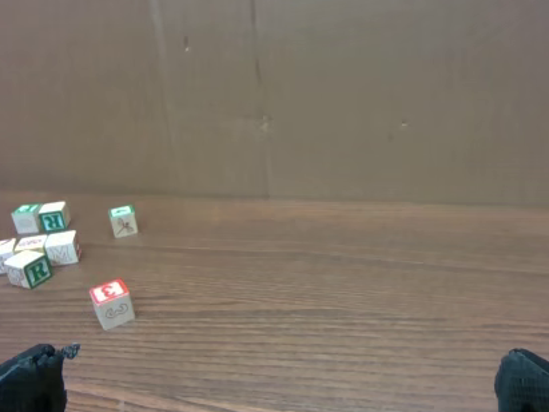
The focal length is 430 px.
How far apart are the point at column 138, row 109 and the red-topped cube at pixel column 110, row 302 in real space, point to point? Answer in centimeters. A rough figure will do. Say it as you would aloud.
thirty-five centimetres
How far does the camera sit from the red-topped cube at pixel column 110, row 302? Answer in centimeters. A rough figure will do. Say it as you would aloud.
forty centimetres
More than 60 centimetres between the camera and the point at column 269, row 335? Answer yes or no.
no
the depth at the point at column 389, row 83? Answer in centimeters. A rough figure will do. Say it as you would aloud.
fifty-five centimetres
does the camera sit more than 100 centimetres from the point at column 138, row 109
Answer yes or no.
no
